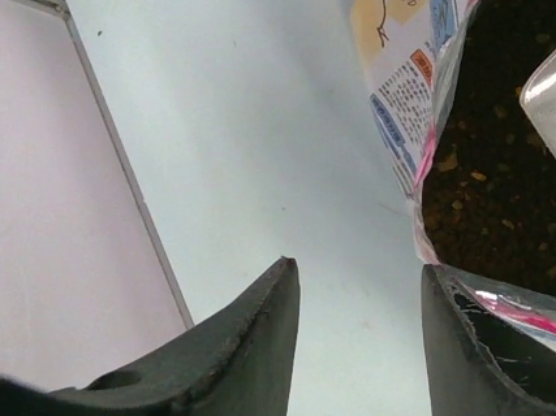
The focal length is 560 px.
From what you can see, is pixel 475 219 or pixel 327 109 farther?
pixel 327 109

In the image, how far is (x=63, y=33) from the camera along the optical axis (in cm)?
68.9

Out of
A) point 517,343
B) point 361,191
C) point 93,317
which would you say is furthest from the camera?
point 93,317

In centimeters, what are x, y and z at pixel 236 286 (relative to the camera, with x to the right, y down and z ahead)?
(-3.8, 7.6, 55.6)

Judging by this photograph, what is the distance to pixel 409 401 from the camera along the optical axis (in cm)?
47.3

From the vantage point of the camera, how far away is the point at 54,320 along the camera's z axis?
520 millimetres

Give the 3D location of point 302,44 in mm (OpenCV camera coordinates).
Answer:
(24, -150, 514)

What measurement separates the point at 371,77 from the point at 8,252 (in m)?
0.358

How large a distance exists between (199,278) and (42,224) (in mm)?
151

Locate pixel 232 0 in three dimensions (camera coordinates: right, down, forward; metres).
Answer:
(-0.042, -0.200, 0.549)

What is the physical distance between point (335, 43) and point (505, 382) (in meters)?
0.463

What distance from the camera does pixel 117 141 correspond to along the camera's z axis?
630 mm

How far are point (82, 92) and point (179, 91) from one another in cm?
14.8

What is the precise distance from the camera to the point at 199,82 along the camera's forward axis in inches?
22.44

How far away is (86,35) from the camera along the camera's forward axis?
638 millimetres

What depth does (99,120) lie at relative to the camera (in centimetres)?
65.8

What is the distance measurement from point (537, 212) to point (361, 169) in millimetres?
177

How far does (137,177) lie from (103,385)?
551 mm

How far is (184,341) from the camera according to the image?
0.313 feet

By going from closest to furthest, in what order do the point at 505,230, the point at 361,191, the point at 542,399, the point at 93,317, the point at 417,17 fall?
1. the point at 542,399
2. the point at 417,17
3. the point at 505,230
4. the point at 361,191
5. the point at 93,317

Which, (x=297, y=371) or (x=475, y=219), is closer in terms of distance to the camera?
(x=475, y=219)

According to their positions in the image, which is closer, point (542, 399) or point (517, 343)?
point (542, 399)

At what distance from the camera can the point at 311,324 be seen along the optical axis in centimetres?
51.7
